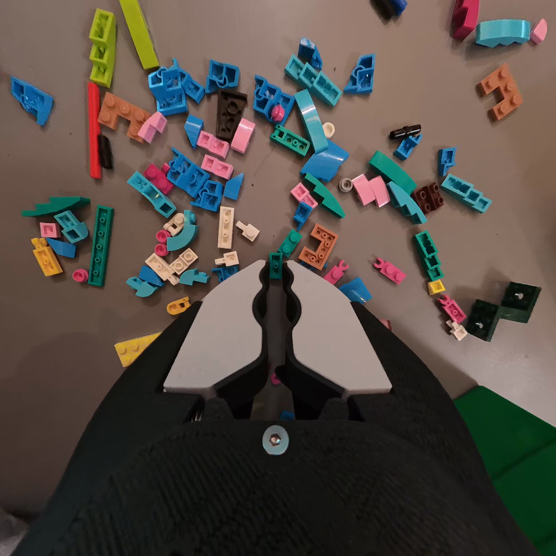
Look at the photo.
The distance between the lens and the teal brick at (275,265) is 0.146 m.
The camera sees point (72,157) at a depth of 0.132 m.
Point (310,74) is at a depth of 0.127 m.
